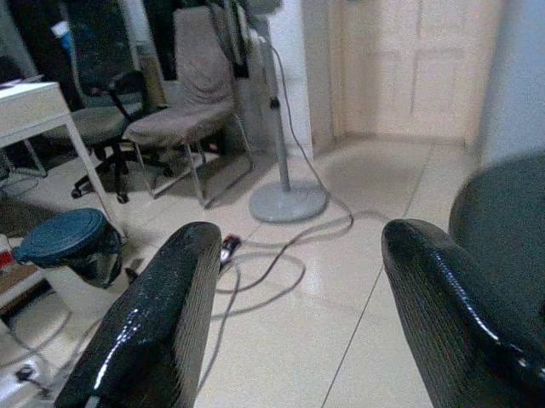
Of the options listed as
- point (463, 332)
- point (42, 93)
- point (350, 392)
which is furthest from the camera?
point (42, 93)

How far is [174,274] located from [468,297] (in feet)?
0.18

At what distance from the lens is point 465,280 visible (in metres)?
0.07

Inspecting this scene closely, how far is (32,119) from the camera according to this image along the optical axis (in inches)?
41.79

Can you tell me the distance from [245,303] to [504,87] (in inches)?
38.60

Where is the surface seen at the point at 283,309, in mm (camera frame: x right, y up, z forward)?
(29, -323, 1065)

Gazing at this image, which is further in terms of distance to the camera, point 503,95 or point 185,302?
point 503,95

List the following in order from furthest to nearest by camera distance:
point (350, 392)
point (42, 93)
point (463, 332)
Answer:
point (42, 93), point (350, 392), point (463, 332)

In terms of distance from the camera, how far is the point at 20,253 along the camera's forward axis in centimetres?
98.3

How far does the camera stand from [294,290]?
112.6 centimetres

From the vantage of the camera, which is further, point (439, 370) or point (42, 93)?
point (42, 93)

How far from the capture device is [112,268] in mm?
1080

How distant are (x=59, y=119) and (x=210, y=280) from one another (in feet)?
4.13

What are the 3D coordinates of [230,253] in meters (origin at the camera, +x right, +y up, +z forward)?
(-0.160, -0.185, 1.297)

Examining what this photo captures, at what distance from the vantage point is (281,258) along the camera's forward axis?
125.6 cm

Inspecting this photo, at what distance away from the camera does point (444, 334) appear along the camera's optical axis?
67mm

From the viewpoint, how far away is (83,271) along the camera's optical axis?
3.362ft

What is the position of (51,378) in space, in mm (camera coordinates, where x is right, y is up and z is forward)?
(-610, -481, 965)

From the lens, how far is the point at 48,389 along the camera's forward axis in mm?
942

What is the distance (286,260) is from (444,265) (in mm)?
1187

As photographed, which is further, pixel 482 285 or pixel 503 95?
pixel 503 95

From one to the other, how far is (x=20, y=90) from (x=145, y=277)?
1256 mm

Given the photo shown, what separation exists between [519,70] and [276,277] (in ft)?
3.02
